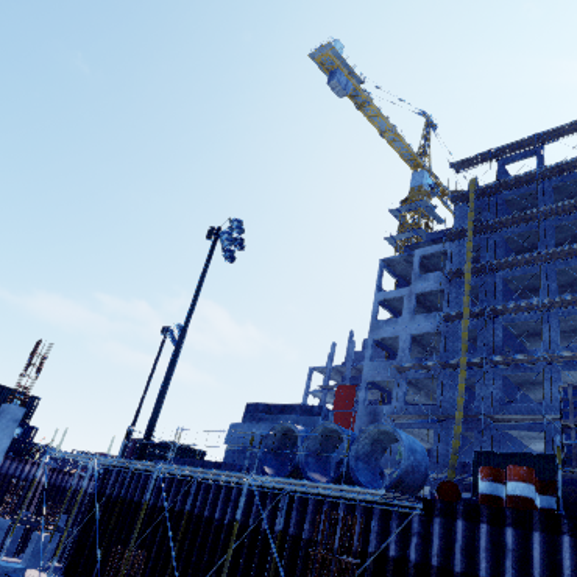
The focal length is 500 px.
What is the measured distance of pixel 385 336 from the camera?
44.7 meters

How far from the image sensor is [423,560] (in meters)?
10.4

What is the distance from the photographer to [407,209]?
65.5 m

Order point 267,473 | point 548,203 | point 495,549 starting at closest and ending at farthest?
point 495,549 → point 267,473 → point 548,203

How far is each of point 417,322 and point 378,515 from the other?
108ft

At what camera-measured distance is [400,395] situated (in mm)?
40897

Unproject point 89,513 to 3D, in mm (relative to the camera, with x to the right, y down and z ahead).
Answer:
(-7396, 8412, 19702)

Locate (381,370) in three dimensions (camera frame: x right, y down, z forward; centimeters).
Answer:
(818, 702, 4334)

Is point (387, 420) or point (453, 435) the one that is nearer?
point (453, 435)

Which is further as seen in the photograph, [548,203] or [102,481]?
[548,203]

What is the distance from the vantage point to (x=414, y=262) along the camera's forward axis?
46276 millimetres

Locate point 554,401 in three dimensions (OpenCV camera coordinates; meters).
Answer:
(17.60, 7.40, 32.40)

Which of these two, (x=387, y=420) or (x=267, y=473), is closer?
(x=267, y=473)

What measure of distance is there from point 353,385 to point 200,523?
5970 centimetres

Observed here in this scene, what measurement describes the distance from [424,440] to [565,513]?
35.9m

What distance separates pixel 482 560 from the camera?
31.3 feet

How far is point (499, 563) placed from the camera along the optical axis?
372 inches

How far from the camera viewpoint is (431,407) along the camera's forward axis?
126ft

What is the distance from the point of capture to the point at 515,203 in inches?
1708

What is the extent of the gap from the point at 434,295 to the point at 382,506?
118 ft

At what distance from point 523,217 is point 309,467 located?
32.5 m

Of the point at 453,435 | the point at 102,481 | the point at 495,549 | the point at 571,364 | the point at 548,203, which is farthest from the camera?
the point at 548,203

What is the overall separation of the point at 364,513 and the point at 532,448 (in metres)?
32.5
